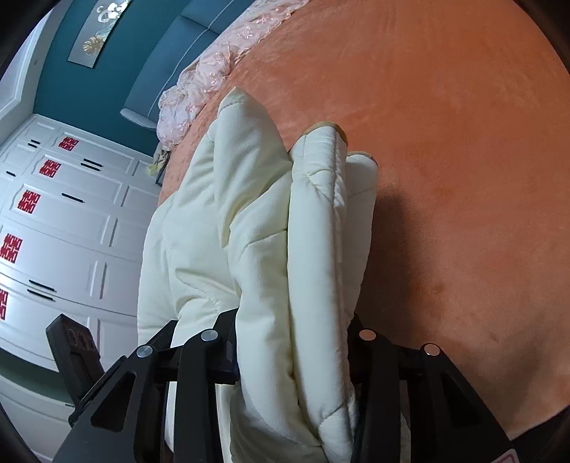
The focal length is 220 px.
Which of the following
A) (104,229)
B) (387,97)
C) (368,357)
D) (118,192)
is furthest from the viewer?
(118,192)

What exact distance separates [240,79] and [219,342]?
0.879 m

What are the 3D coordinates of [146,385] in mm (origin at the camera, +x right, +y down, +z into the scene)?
(-43, 45, 47)

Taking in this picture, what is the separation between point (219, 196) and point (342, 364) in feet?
0.295

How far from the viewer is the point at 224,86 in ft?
2.825

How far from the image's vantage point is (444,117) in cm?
13.0

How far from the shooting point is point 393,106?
0.173 m

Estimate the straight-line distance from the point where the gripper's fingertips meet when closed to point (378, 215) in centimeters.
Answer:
9.6

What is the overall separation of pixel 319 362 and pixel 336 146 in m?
0.090

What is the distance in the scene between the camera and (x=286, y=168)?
0.343 feet

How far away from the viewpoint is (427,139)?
0.141 meters

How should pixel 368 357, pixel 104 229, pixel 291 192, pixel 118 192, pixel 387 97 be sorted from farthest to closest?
pixel 118 192, pixel 104 229, pixel 387 97, pixel 291 192, pixel 368 357

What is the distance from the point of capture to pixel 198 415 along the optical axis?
0.039 meters

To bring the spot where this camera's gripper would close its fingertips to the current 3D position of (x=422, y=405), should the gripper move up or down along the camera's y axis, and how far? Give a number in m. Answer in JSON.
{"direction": "down", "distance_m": 0.018}

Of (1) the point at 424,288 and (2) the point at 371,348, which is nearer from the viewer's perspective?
(2) the point at 371,348

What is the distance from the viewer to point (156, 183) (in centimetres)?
180.1

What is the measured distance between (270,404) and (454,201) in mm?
157

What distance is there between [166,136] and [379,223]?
61.22 inches

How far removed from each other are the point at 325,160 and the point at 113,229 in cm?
175.7

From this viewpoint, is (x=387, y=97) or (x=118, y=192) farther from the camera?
(x=118, y=192)

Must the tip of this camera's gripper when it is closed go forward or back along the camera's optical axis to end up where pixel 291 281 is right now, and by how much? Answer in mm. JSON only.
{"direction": "back", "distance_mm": 52}

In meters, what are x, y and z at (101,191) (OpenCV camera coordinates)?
(-1.501, -0.392, 1.298)

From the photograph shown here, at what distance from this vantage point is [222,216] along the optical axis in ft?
0.333

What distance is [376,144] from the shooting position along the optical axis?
180 mm

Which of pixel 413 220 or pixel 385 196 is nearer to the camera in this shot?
pixel 413 220

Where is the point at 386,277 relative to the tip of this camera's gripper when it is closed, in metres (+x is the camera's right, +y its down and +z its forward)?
(0.070, -0.009, 0.014)

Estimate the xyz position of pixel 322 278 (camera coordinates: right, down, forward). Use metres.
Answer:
(0.012, 0.013, 0.072)
